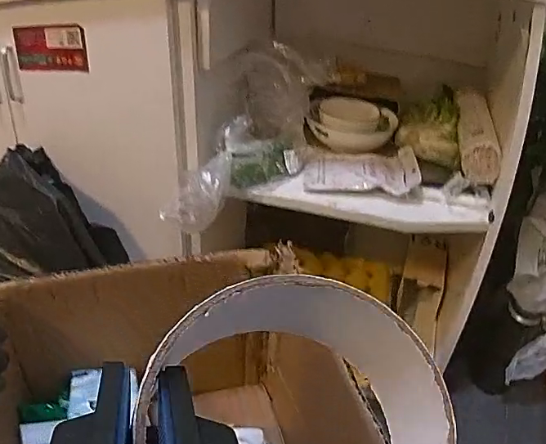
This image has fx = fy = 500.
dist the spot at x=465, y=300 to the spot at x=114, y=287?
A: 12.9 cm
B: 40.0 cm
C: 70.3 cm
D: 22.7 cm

C

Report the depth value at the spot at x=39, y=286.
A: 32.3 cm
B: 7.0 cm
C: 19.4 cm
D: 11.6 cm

A

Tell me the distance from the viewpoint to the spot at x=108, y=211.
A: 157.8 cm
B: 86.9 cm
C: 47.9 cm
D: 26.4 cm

B

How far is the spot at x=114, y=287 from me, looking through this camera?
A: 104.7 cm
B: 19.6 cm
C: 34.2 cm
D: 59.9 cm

C

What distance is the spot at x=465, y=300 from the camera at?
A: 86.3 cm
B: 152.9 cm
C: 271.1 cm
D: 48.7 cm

A

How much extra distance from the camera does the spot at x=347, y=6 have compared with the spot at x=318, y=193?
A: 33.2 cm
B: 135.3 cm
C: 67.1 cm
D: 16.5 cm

D

